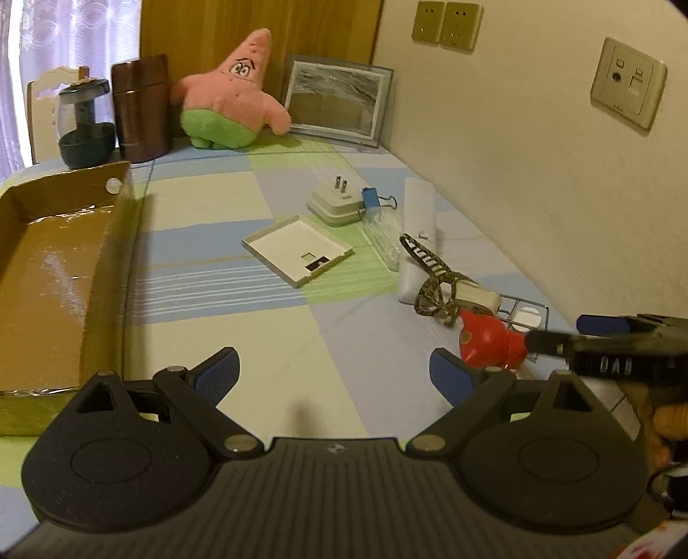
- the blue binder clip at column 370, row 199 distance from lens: 15.1 in
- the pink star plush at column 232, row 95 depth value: 17.9 in
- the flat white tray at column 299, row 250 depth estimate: 13.5 in
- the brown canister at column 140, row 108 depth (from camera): 16.4 in
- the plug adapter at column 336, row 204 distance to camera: 14.8 in
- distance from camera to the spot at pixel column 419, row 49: 18.5 in
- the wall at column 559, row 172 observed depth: 11.8 in
